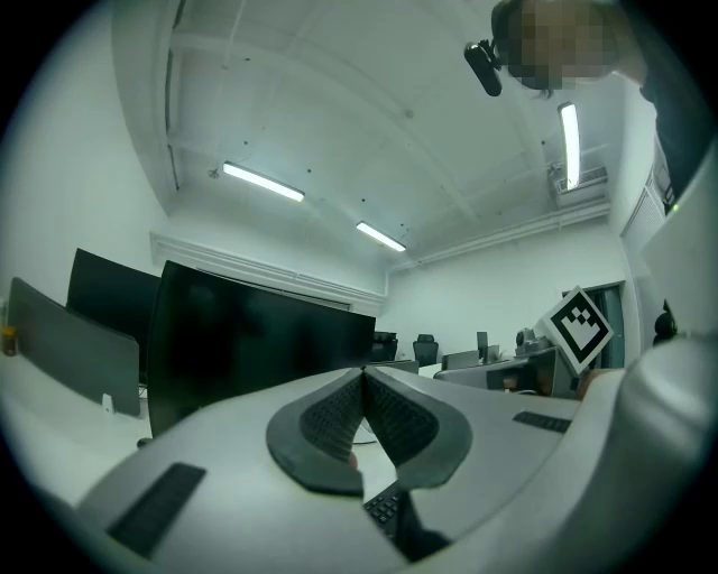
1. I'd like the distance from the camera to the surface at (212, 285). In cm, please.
25.7 cm
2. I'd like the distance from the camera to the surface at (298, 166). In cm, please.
232.0 cm
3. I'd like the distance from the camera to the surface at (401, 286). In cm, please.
438.0 cm
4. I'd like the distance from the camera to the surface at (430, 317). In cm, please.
354.7 cm
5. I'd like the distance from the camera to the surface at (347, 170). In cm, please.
241.1 cm
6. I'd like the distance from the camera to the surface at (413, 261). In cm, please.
406.7 cm
